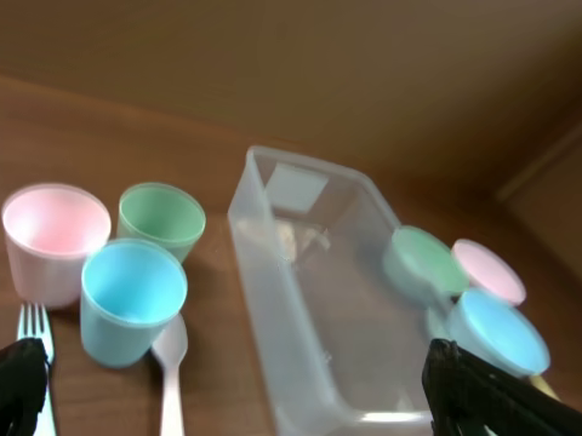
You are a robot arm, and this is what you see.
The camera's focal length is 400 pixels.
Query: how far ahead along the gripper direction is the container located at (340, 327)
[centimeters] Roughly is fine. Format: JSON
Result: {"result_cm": 28}
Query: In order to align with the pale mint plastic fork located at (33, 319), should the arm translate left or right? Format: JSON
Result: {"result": "left"}
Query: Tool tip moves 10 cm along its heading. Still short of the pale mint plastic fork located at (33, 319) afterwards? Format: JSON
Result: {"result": true}
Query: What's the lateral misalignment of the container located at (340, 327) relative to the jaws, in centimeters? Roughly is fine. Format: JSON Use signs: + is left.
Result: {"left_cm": -12}
